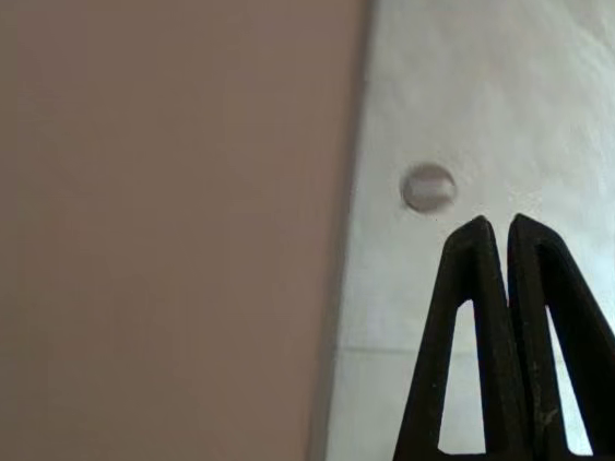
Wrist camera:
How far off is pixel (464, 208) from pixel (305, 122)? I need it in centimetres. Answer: Estimated: 22.8 centimetres.
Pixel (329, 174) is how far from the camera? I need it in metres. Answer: Roughly 0.689 metres.
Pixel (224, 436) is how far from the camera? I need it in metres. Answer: The camera is 0.450 metres from pixel (224, 436).
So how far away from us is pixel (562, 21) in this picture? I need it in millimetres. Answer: 825 millimetres or so.
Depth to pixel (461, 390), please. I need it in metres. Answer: Its depth is about 0.727 metres.
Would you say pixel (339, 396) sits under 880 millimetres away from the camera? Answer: yep
